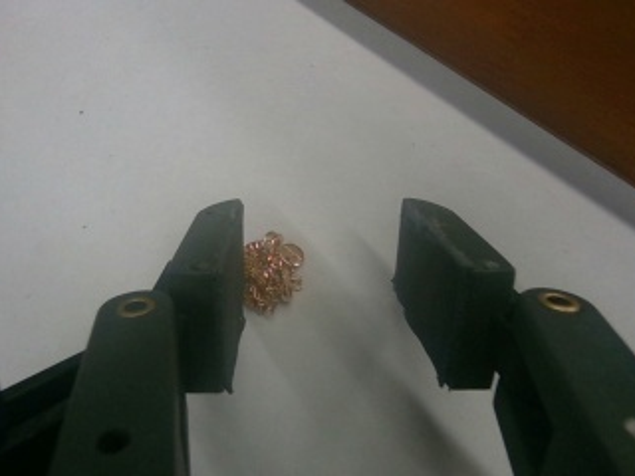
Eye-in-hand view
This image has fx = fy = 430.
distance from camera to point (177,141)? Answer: I'd estimate 13.8 cm.
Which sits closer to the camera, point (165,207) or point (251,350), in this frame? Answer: It looks like point (251,350) is nearer.
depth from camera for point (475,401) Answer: Somewhere near 10.1 cm.
